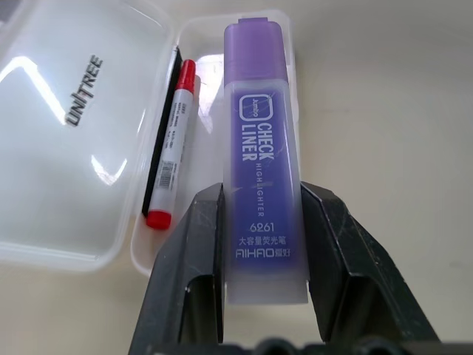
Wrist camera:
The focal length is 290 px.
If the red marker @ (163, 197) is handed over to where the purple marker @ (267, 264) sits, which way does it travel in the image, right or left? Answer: right
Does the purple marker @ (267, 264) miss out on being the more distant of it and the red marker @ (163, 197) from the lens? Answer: yes
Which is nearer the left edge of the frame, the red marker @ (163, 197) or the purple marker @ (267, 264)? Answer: the red marker
